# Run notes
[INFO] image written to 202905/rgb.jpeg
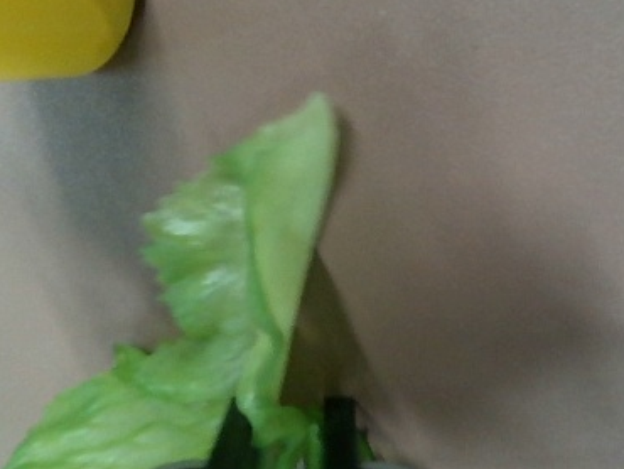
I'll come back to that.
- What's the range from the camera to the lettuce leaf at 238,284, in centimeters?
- Around 15.5 cm.
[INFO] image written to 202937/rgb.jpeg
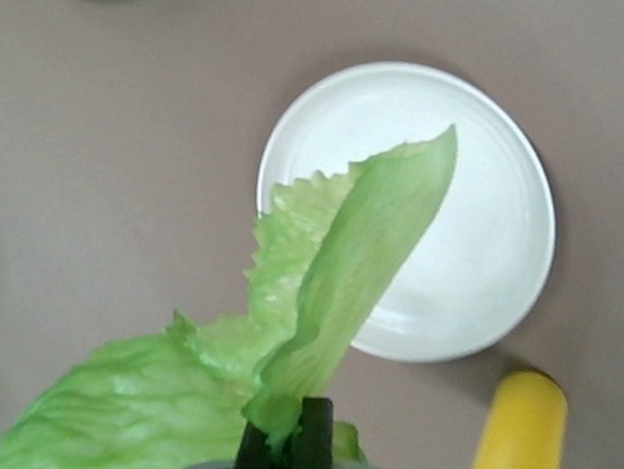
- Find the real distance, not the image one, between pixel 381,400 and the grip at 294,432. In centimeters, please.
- approx 36.3 cm
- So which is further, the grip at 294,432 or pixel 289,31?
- That would be pixel 289,31.
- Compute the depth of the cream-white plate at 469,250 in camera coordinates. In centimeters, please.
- Around 42.5 cm.
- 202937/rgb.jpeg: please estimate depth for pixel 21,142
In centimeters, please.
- The camera is 56.6 cm from pixel 21,142.
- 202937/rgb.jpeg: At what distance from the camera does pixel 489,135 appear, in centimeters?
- 38.7 cm or so.
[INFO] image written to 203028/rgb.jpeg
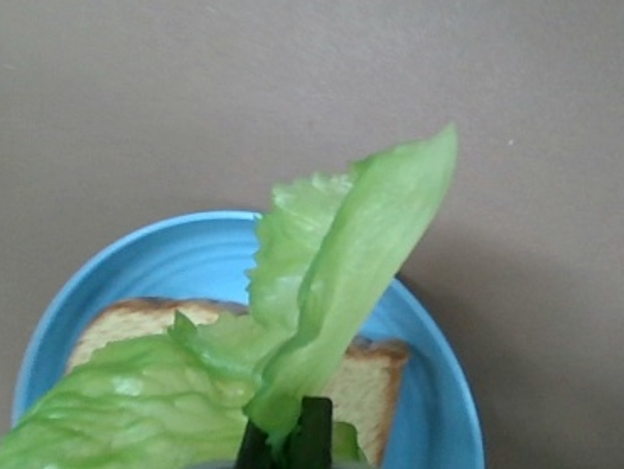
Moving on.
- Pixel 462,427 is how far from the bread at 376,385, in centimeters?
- Best guess: 3.6 cm.
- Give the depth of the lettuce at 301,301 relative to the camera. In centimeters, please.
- Its depth is about 15.0 cm.
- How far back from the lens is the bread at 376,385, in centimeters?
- Its depth is about 25.6 cm.
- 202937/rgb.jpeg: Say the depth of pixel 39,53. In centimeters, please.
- Maybe 52.6 cm.
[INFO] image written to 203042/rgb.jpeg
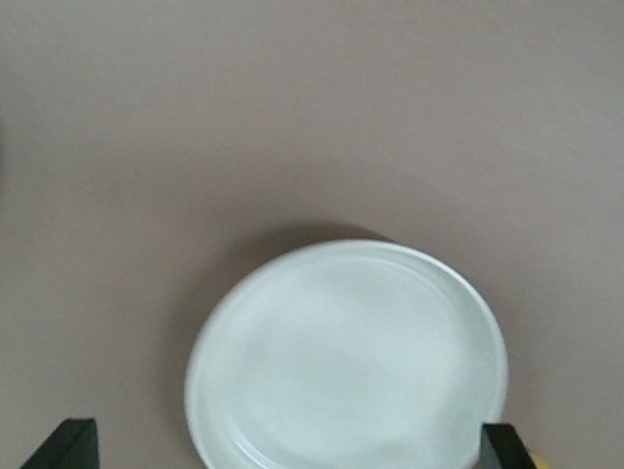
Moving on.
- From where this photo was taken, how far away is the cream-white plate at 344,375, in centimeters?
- It's roughly 42.6 cm from the lens.
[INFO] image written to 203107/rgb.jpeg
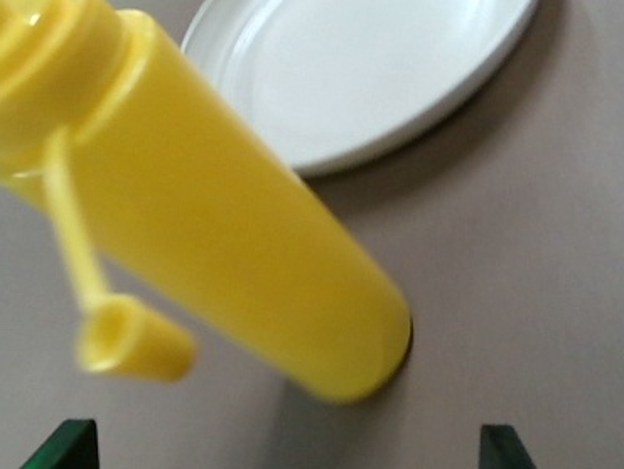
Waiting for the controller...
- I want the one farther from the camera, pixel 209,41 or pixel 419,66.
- Pixel 209,41 is further away.
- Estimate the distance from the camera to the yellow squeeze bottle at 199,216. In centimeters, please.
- Its depth is about 14.4 cm.
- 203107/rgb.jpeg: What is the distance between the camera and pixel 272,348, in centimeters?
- Pixel 272,348 sits about 18.7 cm away.
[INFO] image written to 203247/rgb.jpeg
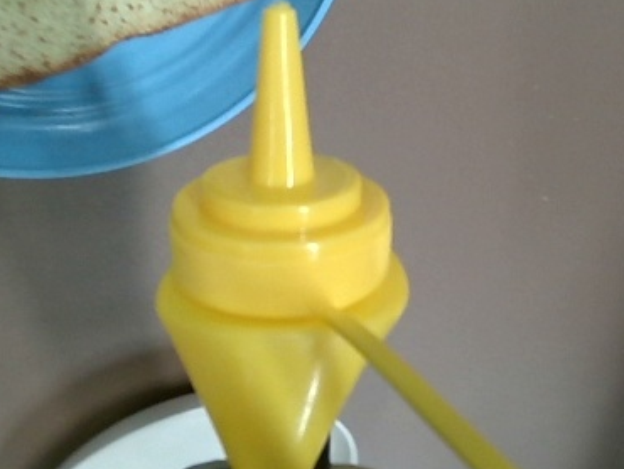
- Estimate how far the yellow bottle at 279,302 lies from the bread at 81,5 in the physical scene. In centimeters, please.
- It comes to 15.1 cm.
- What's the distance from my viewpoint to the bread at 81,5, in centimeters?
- Depth: 20.5 cm.
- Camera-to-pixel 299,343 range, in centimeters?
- 9.9 cm, roughly.
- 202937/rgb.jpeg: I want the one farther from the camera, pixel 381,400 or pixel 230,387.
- Probably pixel 381,400.
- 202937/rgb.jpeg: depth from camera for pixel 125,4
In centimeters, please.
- It's 47.8 cm away.
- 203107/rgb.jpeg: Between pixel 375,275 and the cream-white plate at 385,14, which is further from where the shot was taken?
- The cream-white plate at 385,14, I'd say.
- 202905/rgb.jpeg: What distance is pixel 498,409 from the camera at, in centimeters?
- It's 13.8 cm away.
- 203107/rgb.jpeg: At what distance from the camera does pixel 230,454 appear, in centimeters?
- The depth is 23.5 cm.
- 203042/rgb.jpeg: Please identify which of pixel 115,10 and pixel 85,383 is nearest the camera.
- Pixel 115,10 sits closer.
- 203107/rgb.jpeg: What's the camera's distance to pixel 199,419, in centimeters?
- Depth: 24.9 cm.
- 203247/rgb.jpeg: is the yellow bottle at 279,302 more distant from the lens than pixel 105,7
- no
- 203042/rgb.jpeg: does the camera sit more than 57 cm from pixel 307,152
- no
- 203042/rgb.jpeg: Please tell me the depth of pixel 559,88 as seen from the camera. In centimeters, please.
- The depth is 39.1 cm.
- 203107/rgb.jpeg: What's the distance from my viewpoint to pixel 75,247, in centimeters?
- Around 9.2 cm.
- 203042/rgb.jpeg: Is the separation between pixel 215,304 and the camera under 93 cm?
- yes
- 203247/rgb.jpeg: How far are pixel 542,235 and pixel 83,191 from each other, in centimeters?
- Roughly 26.7 cm in a straight line.
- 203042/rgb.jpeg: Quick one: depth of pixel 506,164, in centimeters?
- 40.2 cm from the camera.
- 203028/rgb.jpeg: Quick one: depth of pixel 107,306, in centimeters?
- Roughly 28.3 cm.
